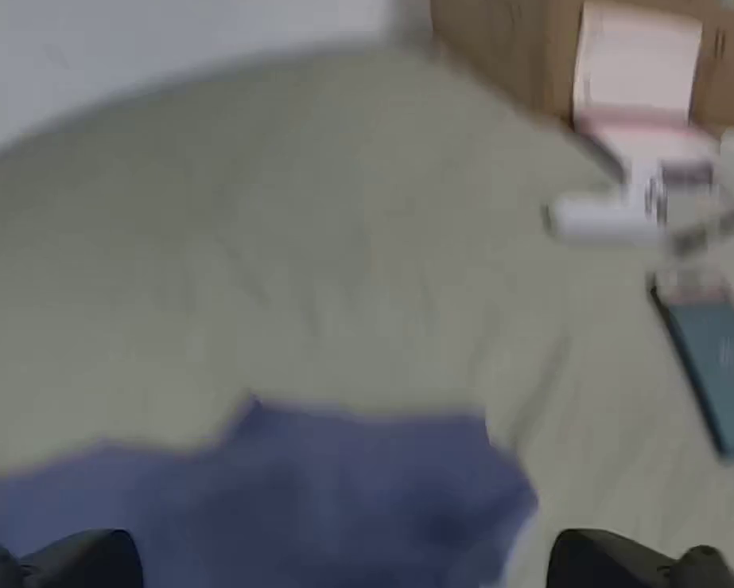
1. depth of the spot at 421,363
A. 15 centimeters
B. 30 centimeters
B
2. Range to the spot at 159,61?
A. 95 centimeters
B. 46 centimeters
A
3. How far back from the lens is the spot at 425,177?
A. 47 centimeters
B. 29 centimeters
A
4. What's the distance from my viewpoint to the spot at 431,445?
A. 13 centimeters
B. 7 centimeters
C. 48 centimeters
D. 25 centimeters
D
